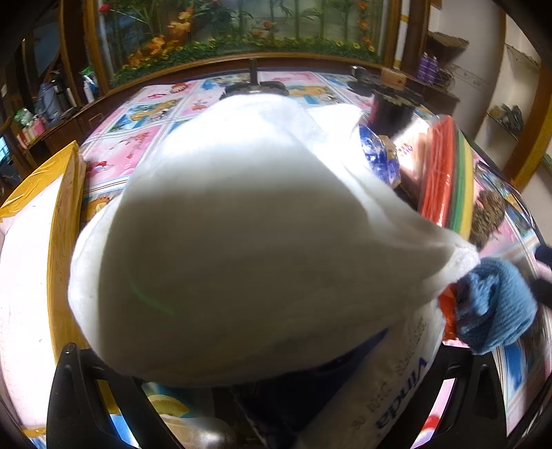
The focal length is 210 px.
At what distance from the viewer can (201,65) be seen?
842 millimetres

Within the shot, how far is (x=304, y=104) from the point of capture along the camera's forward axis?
290 millimetres

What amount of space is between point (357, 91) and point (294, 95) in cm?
15.1

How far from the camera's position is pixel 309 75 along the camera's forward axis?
1.418 ft

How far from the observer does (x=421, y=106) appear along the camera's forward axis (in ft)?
1.177

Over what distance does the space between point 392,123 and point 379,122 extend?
0.058 ft

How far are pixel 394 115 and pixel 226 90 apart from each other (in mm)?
199

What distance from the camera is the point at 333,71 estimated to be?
493mm

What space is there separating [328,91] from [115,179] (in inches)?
15.69

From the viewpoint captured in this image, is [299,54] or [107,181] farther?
[299,54]

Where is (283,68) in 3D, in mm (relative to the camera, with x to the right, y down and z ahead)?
(22, -486, 488)

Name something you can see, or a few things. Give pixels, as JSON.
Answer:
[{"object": "yellow-edged box", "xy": [59, 214]}, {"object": "Vinda tissue pack", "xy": [390, 397]}]

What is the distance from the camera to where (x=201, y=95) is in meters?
0.340

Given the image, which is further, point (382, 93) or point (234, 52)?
point (234, 52)

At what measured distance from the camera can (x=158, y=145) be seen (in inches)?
8.80

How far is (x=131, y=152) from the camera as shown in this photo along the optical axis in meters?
0.220

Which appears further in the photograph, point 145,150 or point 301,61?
point 301,61

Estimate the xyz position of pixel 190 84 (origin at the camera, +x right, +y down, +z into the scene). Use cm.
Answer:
(-21.7, -37.9, 41.3)
